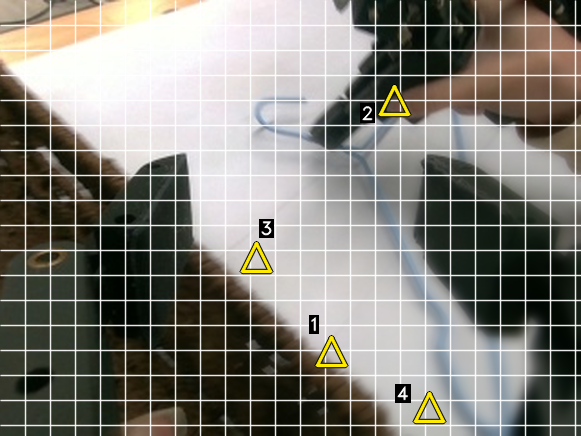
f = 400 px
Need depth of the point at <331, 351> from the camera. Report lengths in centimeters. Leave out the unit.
24.3

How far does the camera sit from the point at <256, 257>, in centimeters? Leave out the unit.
27.7

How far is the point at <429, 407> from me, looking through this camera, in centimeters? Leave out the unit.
23.0

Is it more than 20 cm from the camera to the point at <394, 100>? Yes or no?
Yes.

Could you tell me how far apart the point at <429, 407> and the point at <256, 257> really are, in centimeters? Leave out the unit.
14.1

